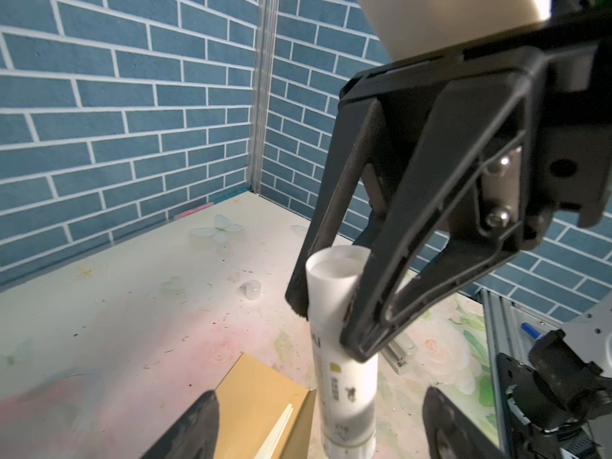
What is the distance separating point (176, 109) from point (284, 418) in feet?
1.850

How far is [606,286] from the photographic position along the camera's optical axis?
0.520 m

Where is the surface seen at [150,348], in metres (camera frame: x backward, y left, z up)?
(-0.359, 0.216, -0.156)

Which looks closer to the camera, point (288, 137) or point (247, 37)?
point (247, 37)

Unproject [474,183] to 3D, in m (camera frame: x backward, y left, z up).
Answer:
(-0.080, -0.054, 0.013)

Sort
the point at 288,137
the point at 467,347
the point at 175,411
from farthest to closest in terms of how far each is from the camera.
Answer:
1. the point at 288,137
2. the point at 467,347
3. the point at 175,411

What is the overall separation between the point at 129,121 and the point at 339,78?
0.450m

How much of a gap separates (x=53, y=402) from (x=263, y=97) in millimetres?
703

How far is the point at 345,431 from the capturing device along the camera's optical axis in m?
0.085

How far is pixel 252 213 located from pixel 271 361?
0.411 metres

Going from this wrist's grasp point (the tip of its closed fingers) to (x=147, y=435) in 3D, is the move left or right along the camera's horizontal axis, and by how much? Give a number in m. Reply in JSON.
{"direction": "left", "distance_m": 0.180}

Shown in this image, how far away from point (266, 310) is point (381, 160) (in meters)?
0.392

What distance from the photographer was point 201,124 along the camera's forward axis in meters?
0.623

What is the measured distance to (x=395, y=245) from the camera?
2.76 inches

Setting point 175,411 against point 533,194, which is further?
point 175,411

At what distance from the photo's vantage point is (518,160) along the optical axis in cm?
7.3

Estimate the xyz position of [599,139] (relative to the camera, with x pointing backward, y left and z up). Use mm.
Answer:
(-74, -87, 25)

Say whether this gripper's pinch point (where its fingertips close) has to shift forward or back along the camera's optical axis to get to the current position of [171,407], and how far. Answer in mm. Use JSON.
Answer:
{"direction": "forward", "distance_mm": 215}

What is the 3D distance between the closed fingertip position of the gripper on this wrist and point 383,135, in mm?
100

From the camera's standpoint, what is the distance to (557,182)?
87mm

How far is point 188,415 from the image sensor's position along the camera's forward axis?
0.077 metres

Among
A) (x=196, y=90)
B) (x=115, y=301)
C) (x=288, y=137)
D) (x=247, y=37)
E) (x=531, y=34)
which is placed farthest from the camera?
(x=288, y=137)

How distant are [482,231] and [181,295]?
461mm

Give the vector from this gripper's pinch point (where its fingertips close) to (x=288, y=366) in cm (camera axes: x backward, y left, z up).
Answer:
(-28.3, 3.0, -13.4)

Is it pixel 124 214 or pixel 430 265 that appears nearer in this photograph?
pixel 430 265

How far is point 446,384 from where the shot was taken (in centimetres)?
39.5

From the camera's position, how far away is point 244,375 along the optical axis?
1.151 ft
